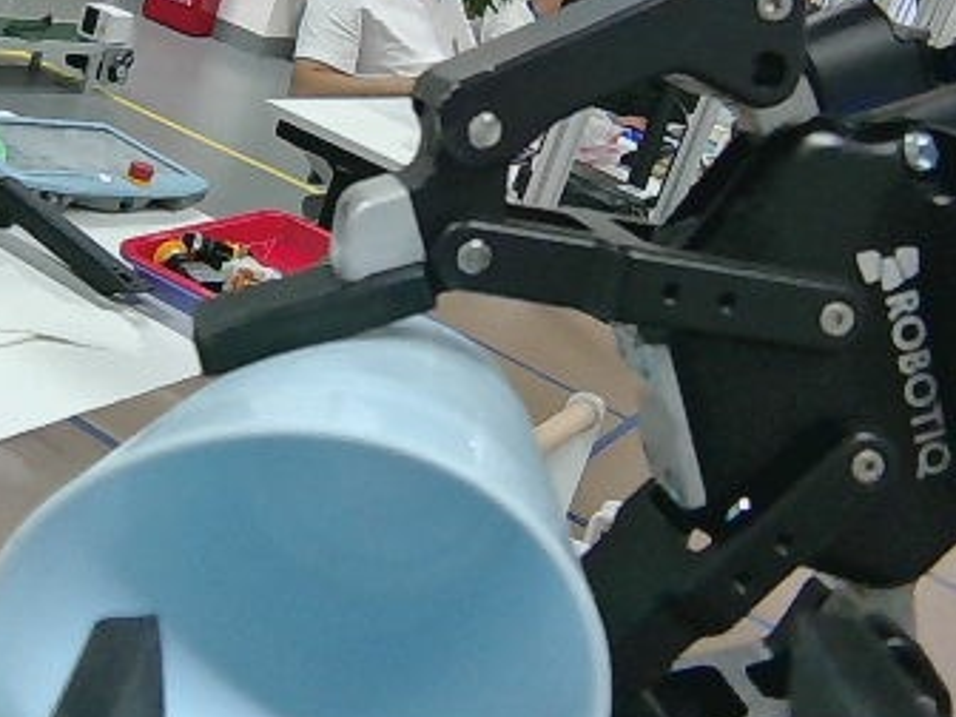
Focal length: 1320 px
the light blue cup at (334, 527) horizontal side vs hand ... Left
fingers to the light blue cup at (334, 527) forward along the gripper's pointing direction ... 0.08 m
